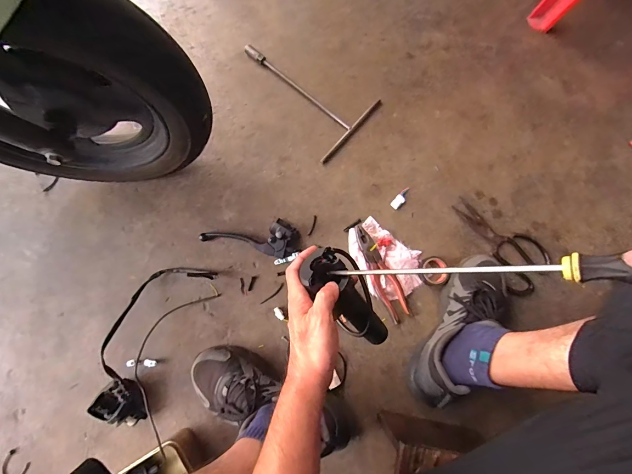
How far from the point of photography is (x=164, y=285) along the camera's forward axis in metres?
0.597

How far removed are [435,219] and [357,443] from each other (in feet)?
1.468

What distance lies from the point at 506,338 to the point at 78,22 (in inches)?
25.88

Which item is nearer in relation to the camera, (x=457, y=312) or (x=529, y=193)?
(x=457, y=312)

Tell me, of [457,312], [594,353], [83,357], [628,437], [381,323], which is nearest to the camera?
[628,437]

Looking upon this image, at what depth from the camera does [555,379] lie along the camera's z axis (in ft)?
1.208

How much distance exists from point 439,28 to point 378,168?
404mm

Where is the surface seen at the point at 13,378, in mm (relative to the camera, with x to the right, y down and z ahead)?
(-551, 258, 565)

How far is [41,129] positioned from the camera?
0.415 metres

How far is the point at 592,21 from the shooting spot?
0.728m

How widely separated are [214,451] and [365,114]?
2.336ft

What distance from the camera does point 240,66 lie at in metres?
0.696

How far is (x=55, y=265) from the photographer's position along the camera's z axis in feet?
1.951

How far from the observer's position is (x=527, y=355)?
390mm

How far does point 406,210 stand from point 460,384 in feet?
1.080

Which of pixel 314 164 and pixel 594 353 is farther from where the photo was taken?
pixel 314 164

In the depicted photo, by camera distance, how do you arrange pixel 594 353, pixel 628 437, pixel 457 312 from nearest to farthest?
1. pixel 628 437
2. pixel 594 353
3. pixel 457 312

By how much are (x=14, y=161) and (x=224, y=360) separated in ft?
1.549

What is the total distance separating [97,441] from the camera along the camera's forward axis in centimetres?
54.2

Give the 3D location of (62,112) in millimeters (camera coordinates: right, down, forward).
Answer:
(-350, -172, 428)

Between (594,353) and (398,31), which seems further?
(398,31)

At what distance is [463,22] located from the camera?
754 millimetres

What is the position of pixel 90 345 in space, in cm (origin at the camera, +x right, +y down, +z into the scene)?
(-42.0, 20.3, 57.6)
